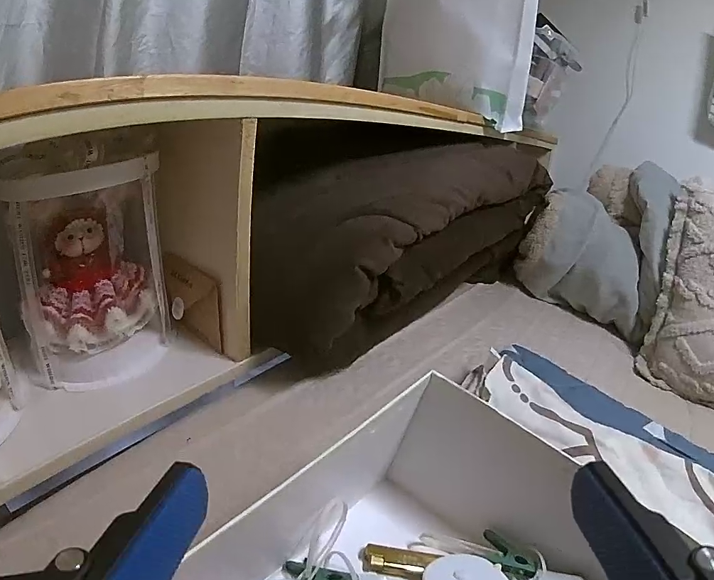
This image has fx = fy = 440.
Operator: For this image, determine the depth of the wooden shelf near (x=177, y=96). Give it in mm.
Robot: 283 mm.
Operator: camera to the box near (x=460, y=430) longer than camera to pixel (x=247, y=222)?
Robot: No.
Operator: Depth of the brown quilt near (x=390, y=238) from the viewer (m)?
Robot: 0.448 m.
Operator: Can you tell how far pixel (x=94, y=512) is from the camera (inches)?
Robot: 10.8 in.
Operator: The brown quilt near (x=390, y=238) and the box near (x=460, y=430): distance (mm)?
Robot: 227 mm.
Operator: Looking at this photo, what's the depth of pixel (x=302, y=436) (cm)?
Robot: 39.8 cm.
